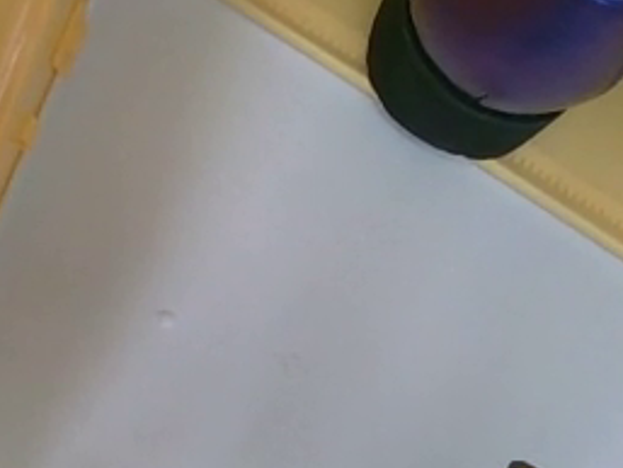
Operator: If I'm looking through this camera, how far away is the spot at pixel (x=86, y=180)?
(A) 0.985m
(B) 0.684m
(C) 0.329m
(D) 0.475m
Robot: C
Operator: What's the z-distance of the spot at pixel (x=568, y=44) from the camera?
(A) 0.565m
(B) 0.290m
Robot: B
Operator: What is the distance between the camera and the spot at pixel (x=294, y=280)?
(A) 0.674m
(B) 0.340m
Robot: B
Operator: Estimate the camera's range to the spot at pixel (x=195, y=430).
(A) 0.080m
(B) 0.160m
(C) 0.319m
Robot: C
Operator: Tell me if the spot at pixel (x=563, y=137) is nearer to the camera than 0.59m.
(A) No
(B) Yes
Robot: B
Operator: How much is the distance from the spot at pixel (x=563, y=137) to the spot at pixel (x=335, y=260)?
(A) 0.058m
(B) 0.018m
(C) 0.103m
(D) 0.033m
Robot: C
Operator: Estimate how far from the lens the spot at pixel (x=335, y=260) is.
(A) 0.346m
(B) 0.565m
(C) 0.212m
(D) 0.922m
Robot: A
